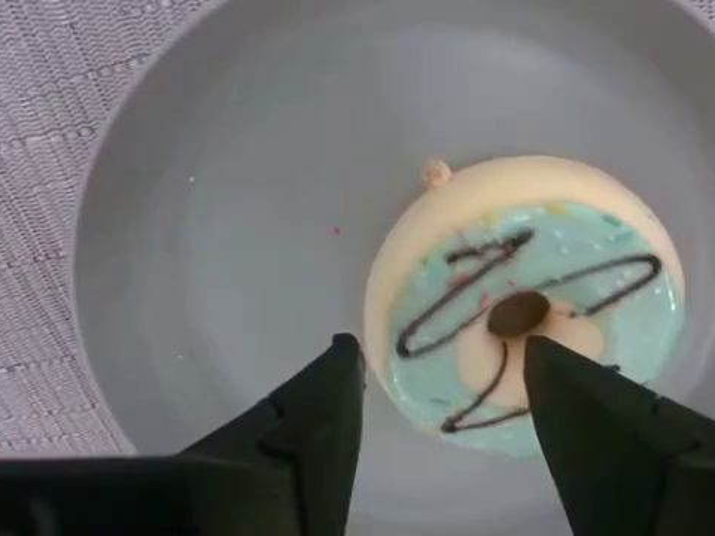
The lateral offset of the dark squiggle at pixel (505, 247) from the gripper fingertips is 1.2 cm right.
